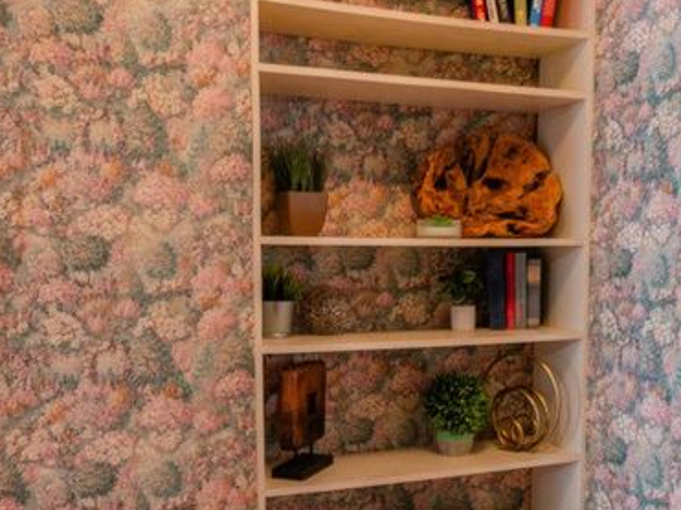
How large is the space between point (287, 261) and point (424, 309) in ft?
1.59

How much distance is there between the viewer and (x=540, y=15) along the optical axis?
2.46 meters

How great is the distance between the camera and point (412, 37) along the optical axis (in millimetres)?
2393

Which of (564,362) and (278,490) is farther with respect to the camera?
(564,362)

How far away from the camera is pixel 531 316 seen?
2.51 metres

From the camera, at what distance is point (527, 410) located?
2.55 m

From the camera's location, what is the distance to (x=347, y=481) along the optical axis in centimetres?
214

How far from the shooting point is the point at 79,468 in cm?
190

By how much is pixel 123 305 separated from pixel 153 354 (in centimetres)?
14

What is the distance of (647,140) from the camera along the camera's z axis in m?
2.13

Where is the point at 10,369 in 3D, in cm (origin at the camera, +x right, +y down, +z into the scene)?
(-75, 27, 187)

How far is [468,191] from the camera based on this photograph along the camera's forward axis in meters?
2.44

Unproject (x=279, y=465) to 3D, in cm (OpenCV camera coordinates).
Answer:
(-16, 60, 221)

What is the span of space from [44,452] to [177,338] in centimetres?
40

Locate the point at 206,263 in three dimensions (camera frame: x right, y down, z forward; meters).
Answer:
(-0.33, 0.03, 2.01)

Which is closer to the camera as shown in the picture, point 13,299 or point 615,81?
point 13,299

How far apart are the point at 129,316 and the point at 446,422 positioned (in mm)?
1001

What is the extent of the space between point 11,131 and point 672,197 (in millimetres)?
1609

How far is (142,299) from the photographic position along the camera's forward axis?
6.44 feet

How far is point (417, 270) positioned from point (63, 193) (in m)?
1.11

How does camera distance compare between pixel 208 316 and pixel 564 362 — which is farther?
pixel 564 362
